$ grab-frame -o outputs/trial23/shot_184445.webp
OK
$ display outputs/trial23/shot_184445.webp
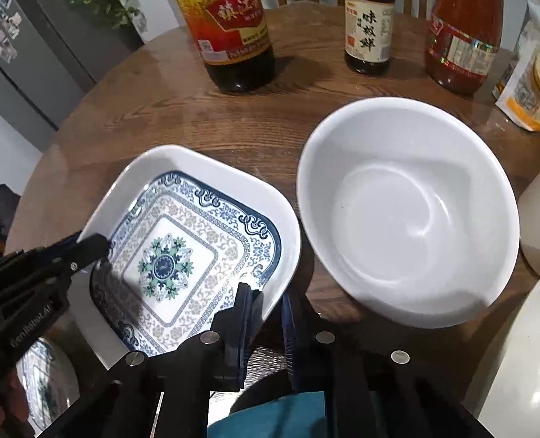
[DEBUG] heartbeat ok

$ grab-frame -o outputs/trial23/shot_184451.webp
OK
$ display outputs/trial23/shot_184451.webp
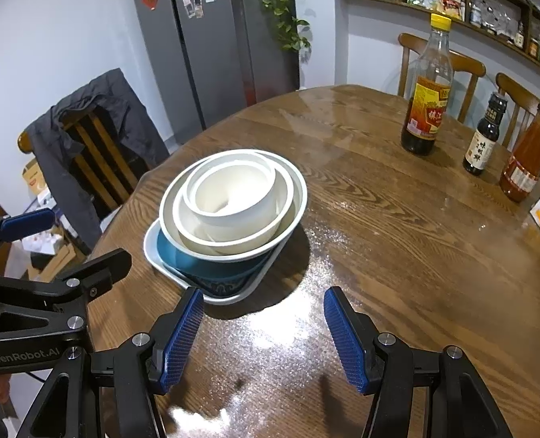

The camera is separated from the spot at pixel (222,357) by 196 millimetres.
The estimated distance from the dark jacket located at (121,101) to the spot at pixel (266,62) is 777 millimetres.
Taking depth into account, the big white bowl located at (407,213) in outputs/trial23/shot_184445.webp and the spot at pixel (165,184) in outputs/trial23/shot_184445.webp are 166 millimetres apart.
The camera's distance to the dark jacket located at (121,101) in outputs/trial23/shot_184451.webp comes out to 688 millimetres.
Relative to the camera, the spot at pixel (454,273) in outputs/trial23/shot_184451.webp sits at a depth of 225 millimetres.
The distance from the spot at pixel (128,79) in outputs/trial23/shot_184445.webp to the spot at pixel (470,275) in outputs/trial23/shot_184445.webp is 432 millimetres.
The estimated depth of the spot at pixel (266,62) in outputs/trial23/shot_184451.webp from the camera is 1115 millimetres.
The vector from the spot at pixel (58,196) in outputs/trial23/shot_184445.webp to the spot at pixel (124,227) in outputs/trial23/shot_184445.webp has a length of 146 millimetres.
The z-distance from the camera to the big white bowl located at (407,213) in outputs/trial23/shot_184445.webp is 133 millimetres.
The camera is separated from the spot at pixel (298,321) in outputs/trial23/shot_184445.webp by 84 millimetres.
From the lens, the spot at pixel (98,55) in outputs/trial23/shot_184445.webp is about 702 millimetres away.
